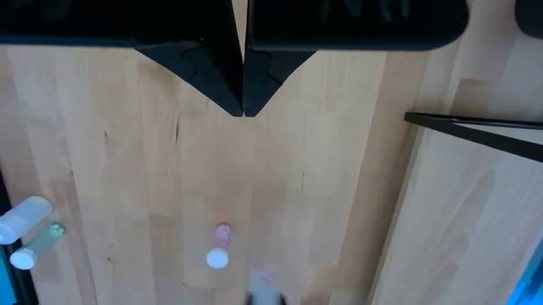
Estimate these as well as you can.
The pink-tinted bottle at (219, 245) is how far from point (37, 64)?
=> Close to 30.0 cm.
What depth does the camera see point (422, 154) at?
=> Maybe 30.9 cm.
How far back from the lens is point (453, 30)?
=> Estimated at 3.5 cm.
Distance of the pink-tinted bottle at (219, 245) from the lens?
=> Around 34.9 cm.
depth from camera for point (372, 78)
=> Its depth is about 32.2 cm.
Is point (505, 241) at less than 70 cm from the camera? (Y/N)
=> Y.
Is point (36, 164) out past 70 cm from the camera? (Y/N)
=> N.
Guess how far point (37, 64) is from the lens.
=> 31.0 cm from the camera.
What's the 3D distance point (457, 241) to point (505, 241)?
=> 6.1 cm or so.
